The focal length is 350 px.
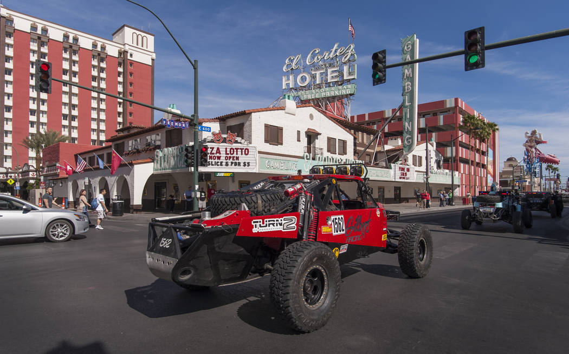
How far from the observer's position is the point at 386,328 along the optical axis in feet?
13.1

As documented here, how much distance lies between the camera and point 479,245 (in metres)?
10.3

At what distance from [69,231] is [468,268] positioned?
11.3 meters

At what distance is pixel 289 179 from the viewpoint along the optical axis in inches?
220

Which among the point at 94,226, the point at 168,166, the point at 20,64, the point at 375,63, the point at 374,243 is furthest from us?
the point at 20,64

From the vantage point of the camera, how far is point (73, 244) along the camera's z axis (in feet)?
34.2

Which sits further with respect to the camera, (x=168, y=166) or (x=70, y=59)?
(x=70, y=59)

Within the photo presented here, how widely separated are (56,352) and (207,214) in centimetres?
212

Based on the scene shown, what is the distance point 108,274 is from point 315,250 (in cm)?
469

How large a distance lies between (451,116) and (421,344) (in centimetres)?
6183

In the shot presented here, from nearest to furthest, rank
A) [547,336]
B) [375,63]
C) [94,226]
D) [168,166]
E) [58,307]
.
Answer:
[547,336] < [58,307] < [375,63] < [94,226] < [168,166]

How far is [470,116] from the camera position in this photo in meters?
48.6

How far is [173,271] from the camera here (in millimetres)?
3711

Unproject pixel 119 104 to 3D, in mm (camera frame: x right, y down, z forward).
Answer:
(-37324, -16364, 78938)

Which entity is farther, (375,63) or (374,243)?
(375,63)

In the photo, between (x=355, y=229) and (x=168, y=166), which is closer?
(x=355, y=229)

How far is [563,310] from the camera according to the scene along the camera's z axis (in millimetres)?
4648

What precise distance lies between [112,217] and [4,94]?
59.4m

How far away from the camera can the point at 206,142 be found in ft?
74.8

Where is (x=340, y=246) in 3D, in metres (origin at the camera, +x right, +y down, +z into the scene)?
(0.79, 0.98, 4.95)

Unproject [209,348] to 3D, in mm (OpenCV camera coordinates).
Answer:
(-739, 1707, 3463)

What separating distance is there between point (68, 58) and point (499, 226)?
81.8 meters

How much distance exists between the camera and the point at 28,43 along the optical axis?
220 feet
